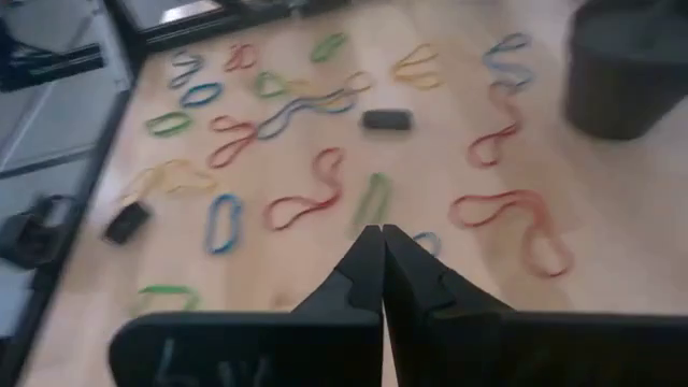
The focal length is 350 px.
[request] Is the point at (33, 280) nearer to the camera than the point at (656, 282), or the other way round? Return JSON.
[reply] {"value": "point at (656, 282)"}
[request] Is it more than 33 centimeters from the camera to the point at (135, 105)? Return JSON.
[reply] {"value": true}
[request] How far is the point at (448, 263) from where the picture was taken, in cm? Return JSON.
[reply] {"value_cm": 29.9}
[request] What's the distance to the point at (583, 61) from the camera position, in cm? Return JSON.
[reply] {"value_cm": 30.1}
[request] How far away from the viewer does the point at (671, 141) sit, in cm? Return JSON.
[reply] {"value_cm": 33.0}
[request] What distance is there between the point at (656, 282) and the point at (135, 105), in cm? Return JSON.
[reply] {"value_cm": 67.0}
